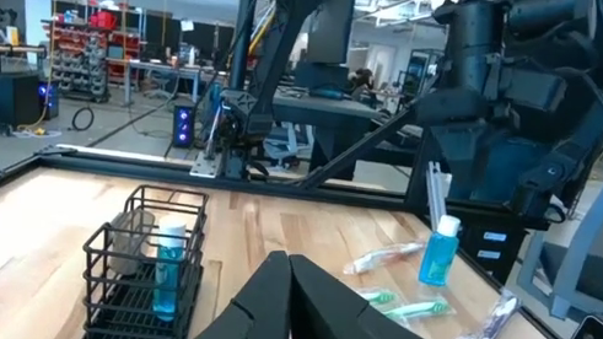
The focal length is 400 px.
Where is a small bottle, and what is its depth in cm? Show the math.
Location: (442, 243)
Edge pixels: (430, 283), (452, 216)
Apparent size = √((452 - 430)² + (283 - 216)²) = 71 px
True size ≈ 9.7 cm
Depth = focal length × true size / apparent size = 400 × 9.7 / 71 = 54.6 cm
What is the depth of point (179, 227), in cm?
35.8
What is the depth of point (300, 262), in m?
0.099
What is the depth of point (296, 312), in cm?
8.8
